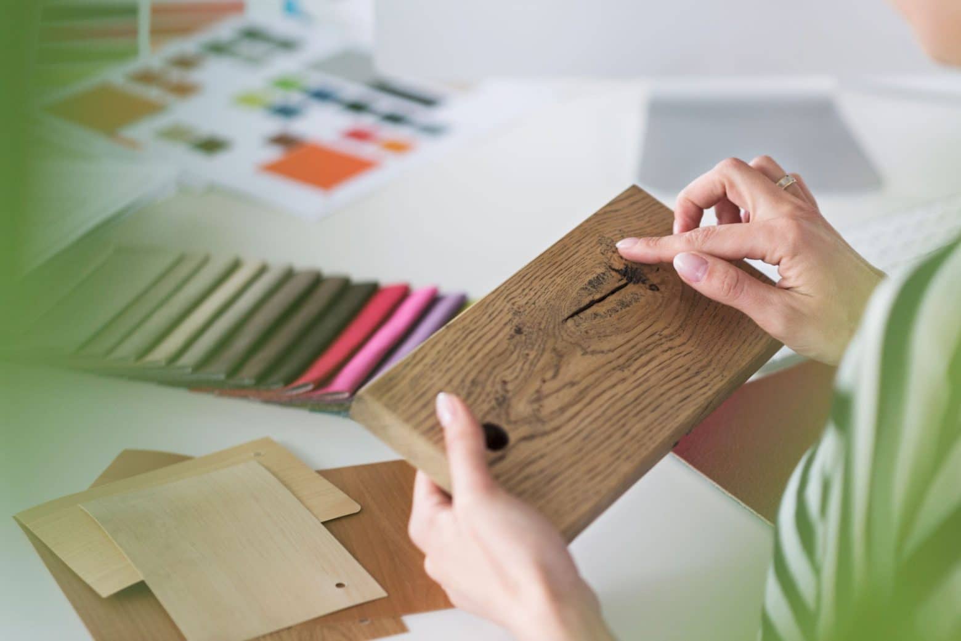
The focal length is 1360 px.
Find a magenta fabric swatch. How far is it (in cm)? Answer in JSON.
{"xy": [377, 346], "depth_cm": 78.7}
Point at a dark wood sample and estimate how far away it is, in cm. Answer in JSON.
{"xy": [573, 369], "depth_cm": 63.3}
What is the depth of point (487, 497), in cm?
57.1
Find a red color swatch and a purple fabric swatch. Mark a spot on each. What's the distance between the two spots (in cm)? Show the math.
Red color swatch: pixel (353, 334), depth ≈ 80.2 cm
Purple fabric swatch: pixel (425, 329), depth ≈ 80.6 cm
Gap across the image ≈ 4.2 cm
Depth gap = 80.6 − 80.2 = 0.4 cm
Straight-line distance = √(gap across the image² + depth gap²) = √(4.2² + 0.4²) = 4.2 cm
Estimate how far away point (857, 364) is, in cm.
50.8
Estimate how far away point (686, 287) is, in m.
0.69
